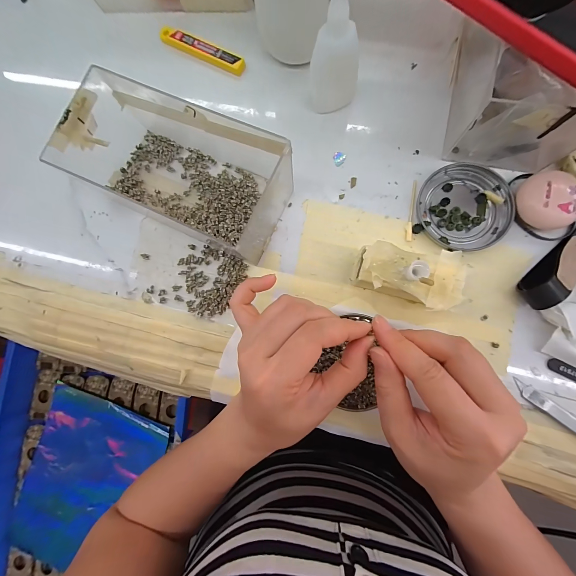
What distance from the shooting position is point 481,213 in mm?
240

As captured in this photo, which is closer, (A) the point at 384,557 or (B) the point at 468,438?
(B) the point at 468,438

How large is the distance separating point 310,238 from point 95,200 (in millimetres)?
229

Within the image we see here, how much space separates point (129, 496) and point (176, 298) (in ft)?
0.66

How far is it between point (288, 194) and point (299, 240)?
46 mm

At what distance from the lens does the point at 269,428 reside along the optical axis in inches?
6.67

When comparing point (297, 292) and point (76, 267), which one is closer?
point (297, 292)

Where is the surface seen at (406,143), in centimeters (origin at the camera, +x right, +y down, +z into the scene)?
(11.4, -14.0, 25.6)

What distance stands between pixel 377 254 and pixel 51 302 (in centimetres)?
31.3

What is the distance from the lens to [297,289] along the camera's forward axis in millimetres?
246

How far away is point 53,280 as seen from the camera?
271 millimetres

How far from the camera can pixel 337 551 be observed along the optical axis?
0.18 metres

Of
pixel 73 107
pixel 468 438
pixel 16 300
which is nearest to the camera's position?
pixel 468 438

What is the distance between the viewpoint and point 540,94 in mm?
175

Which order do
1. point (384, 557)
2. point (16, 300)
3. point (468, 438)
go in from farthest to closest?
1. point (16, 300)
2. point (384, 557)
3. point (468, 438)

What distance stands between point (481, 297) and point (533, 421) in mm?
106

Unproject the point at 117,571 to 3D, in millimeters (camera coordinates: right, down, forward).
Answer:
(-124, 205, 192)

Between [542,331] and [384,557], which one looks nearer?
[384,557]

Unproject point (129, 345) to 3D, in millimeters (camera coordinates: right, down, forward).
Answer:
(-149, 54, 249)

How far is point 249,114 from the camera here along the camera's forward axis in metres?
0.27

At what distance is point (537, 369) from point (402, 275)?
14.3cm

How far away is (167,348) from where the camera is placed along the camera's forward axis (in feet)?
0.80

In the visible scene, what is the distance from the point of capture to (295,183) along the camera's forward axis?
10.10 inches
